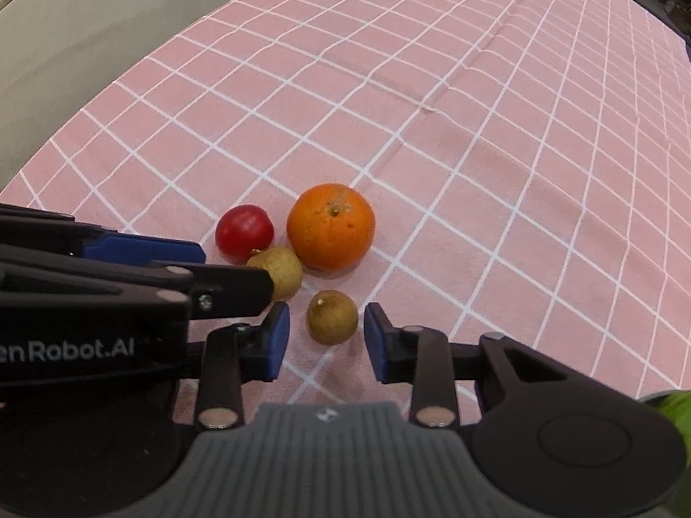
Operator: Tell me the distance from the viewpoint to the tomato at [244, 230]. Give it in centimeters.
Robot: about 18.2 cm
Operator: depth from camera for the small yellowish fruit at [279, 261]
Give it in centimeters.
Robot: about 17.4 cm
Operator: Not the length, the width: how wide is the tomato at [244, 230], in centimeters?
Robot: about 3.1 cm
